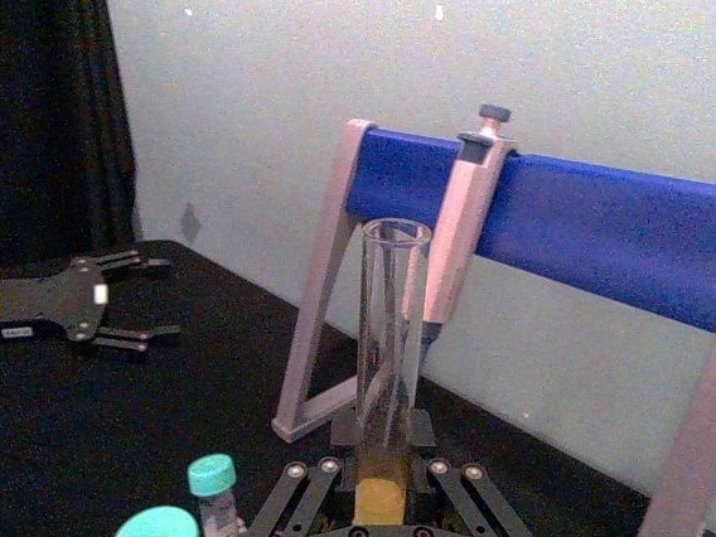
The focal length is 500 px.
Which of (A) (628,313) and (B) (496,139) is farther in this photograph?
(A) (628,313)

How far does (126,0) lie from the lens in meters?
0.815

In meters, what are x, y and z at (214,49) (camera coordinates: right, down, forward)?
(-0.196, -0.300, 0.676)

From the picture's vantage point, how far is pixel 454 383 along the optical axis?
515 millimetres

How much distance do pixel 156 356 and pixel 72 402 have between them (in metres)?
0.100

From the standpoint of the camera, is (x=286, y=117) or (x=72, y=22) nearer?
(x=286, y=117)

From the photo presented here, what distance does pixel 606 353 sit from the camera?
401mm

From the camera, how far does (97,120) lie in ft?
2.937

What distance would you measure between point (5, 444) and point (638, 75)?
568 millimetres

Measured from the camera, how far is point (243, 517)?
358mm

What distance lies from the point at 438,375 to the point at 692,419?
0.305 metres

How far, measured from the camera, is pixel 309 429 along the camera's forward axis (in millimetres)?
448

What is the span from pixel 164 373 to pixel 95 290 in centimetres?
16.3

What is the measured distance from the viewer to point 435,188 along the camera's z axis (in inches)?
13.36

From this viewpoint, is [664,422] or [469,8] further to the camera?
[469,8]

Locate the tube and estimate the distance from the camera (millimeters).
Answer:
[392,330], 118 millimeters

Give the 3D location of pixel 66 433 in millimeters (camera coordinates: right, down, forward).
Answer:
(-254, 143, 428)

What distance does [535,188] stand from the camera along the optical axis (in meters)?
0.291
